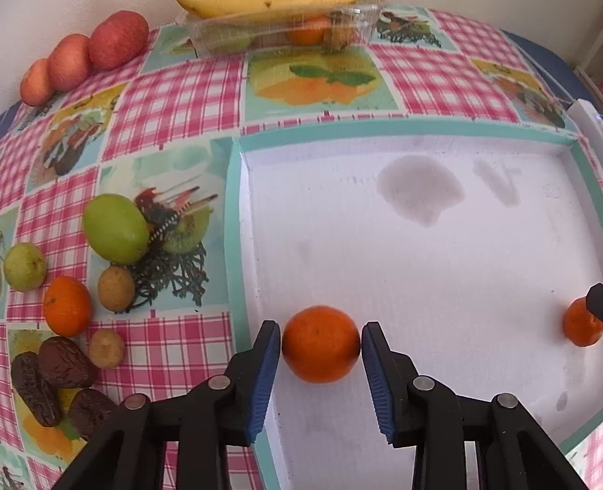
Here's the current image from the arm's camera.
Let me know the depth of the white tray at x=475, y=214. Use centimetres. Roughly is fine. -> 16 centimetres.
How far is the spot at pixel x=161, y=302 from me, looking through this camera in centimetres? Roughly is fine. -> 15 centimetres.
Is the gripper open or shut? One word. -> Open
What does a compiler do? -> It translates source code into a form that a computer can run, such as machine code.
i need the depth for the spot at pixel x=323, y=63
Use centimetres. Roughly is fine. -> 21 centimetres.
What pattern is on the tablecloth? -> It has pink and white checked squares alternating with printed pictures of fruit and plants.
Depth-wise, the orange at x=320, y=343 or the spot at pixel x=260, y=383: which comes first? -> The spot at pixel x=260, y=383.
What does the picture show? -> A black two-fingered gripper is positioned around an orange fruit on a white tray, with more fruit lying around it on a patterned tablecloth.
